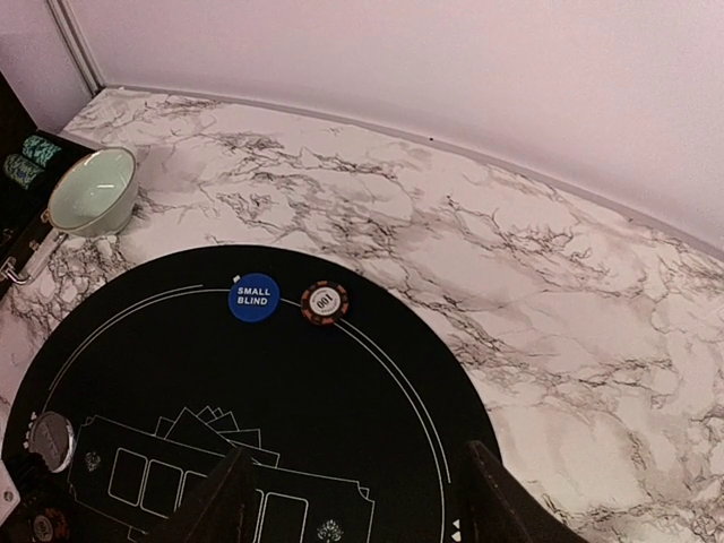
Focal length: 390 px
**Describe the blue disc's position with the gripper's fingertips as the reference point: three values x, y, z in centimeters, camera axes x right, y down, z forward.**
(-9.0, -2.6, 25.5)

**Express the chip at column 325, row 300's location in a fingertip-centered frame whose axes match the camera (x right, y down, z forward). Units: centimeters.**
(-2.4, -2.5, 23.9)

